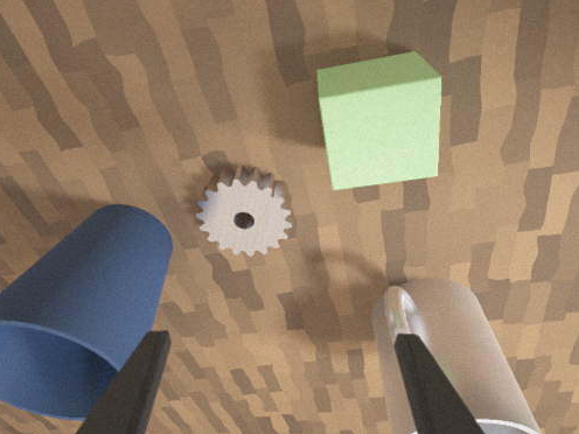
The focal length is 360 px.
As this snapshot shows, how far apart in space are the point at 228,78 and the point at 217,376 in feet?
0.858

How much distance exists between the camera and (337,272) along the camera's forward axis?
243 millimetres

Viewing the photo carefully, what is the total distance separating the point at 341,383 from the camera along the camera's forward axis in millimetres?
324

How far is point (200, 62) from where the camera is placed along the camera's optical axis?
16.6 centimetres

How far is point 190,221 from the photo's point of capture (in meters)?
0.223

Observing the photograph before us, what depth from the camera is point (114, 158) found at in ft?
0.650

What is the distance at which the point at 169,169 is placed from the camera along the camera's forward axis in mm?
201

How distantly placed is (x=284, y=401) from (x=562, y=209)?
0.906 ft

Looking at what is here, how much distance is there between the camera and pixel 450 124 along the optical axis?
179 mm

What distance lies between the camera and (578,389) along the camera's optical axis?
0.311 m

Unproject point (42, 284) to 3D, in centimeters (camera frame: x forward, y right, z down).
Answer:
(15.4, -10.5, 2.8)

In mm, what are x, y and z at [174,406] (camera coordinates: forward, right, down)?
(364, -114, 186)
